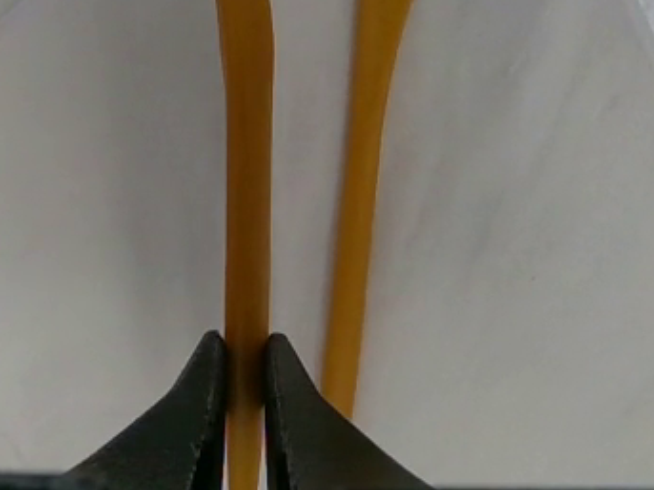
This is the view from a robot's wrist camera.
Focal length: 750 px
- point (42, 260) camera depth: 171 mm
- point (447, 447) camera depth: 190 mm
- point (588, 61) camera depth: 151 mm
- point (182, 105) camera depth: 156 mm
